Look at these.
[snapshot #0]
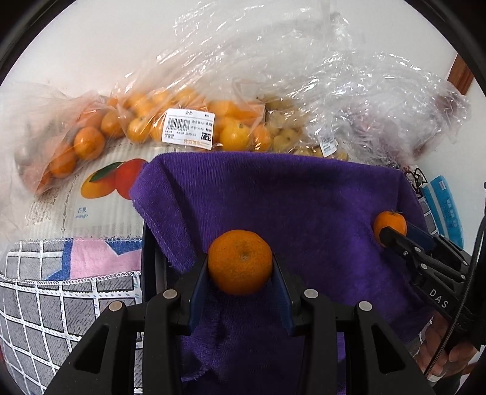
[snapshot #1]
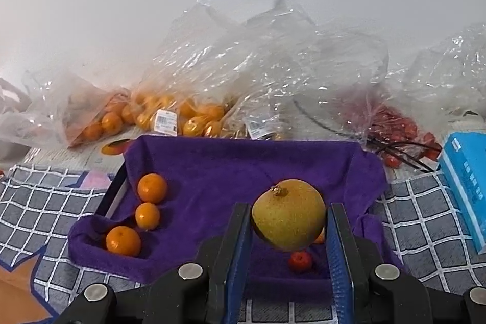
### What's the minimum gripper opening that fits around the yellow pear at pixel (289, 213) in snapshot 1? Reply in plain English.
Close to 2.6 cm.

